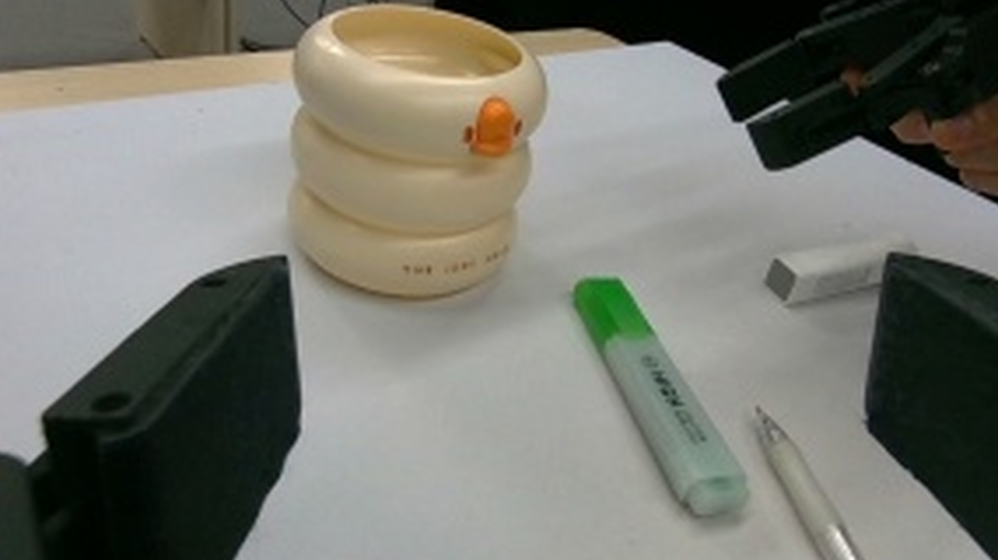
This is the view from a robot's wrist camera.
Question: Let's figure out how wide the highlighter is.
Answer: I'd say 2 cm.

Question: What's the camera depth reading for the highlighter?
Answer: Approximately 29 cm.

